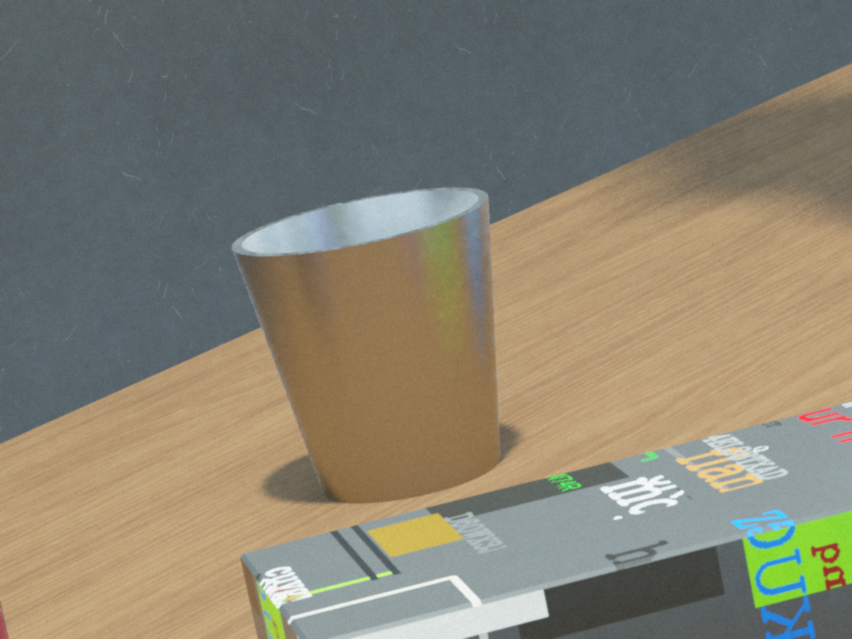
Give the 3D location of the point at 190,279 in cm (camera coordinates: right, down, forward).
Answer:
(-9.1, -1.6, 141.3)

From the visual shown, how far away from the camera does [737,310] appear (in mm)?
1176

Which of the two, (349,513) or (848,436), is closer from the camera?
(848,436)

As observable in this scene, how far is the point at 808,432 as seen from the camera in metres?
0.719

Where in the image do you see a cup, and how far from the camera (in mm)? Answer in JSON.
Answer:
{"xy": [383, 338], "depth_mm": 1007}

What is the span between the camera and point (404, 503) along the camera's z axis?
3.344 ft

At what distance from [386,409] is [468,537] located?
12.69 inches

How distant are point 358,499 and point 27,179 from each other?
35.6 cm

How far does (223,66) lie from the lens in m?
1.431

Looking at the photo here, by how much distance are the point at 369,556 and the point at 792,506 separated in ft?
0.271

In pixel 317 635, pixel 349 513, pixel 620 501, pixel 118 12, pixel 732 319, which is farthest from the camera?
pixel 118 12

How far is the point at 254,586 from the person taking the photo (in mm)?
703

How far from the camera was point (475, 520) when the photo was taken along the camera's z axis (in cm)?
70.4

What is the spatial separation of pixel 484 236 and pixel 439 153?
51.6 centimetres

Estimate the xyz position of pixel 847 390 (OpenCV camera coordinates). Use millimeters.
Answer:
(121, 20, 1046)

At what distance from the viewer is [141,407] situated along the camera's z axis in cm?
121.0

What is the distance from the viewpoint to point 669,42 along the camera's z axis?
5.487 feet

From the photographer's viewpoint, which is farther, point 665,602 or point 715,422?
point 715,422
